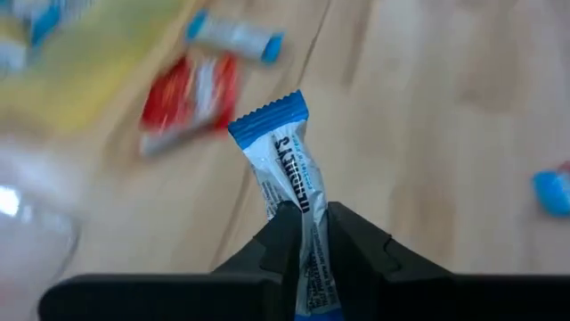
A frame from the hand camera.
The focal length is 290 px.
**Question:** Looking at this photo, what's the depth of the spot at x=248, y=154?
[A] 31.9cm [B] 22.6cm [C] 11.4cm [D] 16.0cm
**Answer:** C

**Question:** Depth check: which is nearer the camera, the spot at x=183, y=254 or the spot at x=140, y=35?
[A] the spot at x=140, y=35 [B] the spot at x=183, y=254
**Answer:** B

**Question:** Check whether the distance from the camera to the spot at x=532, y=133 exceeds 10cm.
[A] No [B] Yes
**Answer:** B

**Question:** Looking at this photo, is the spot at x=394, y=174 farther from the camera than the spot at x=306, y=77?
[A] No [B] Yes
**Answer:** A

**Question:** Distance of the spot at x=123, y=67 from the lens?
[A] 25.5cm [B] 15.8cm
**Answer:** A

